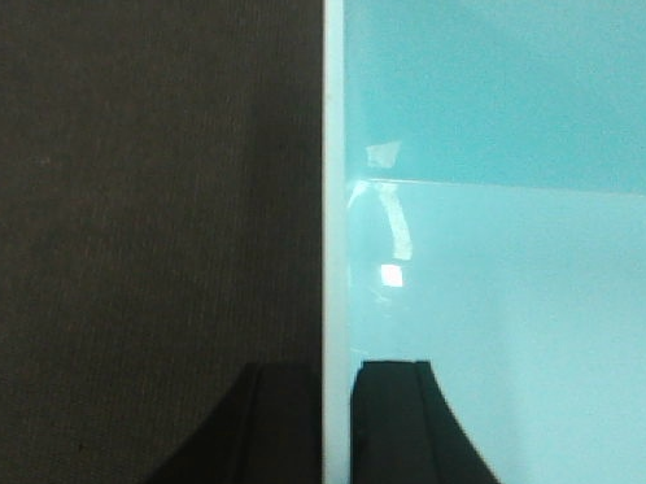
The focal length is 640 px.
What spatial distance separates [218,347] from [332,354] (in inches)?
6.46

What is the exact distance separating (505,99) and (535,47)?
21 millimetres

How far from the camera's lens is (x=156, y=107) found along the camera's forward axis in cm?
30.9

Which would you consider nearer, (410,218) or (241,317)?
(410,218)

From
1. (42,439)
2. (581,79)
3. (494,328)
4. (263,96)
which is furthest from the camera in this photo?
(263,96)

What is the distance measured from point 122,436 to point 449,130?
0.16m

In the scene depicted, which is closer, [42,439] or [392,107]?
[392,107]

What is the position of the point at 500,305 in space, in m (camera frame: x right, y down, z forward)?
(0.060, 0.022, 0.219)

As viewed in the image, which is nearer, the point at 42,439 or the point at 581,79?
the point at 581,79

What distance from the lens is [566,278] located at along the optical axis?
0.734ft

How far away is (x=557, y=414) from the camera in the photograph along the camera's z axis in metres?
0.21

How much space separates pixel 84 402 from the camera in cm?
25.0

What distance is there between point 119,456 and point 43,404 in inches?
1.43

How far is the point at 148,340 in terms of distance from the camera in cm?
26.1

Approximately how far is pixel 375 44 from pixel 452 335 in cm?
9.7

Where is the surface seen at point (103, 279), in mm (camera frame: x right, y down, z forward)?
(-92, 16, 270)

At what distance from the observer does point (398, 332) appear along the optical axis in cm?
21.4

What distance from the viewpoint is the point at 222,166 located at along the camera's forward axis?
0.30 meters

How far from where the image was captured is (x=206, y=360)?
0.26 m

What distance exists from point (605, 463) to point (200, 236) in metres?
0.18

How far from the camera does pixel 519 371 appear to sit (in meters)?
0.21

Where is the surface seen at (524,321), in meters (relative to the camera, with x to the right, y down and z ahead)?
(0.068, 0.027, 0.218)

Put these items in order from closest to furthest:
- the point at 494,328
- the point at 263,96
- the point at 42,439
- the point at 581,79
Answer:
the point at 581,79 < the point at 494,328 < the point at 42,439 < the point at 263,96
